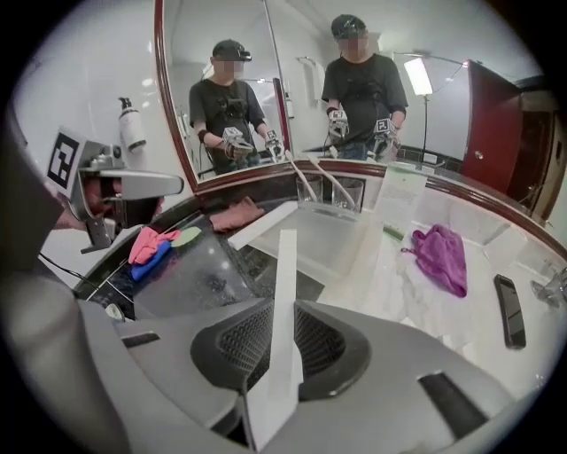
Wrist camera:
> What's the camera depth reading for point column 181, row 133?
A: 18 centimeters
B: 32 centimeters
B
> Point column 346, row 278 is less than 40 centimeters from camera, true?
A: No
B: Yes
B
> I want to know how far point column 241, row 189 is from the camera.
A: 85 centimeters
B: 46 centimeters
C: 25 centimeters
B
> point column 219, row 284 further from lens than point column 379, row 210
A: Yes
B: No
B
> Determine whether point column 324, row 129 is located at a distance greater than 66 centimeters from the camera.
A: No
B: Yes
B
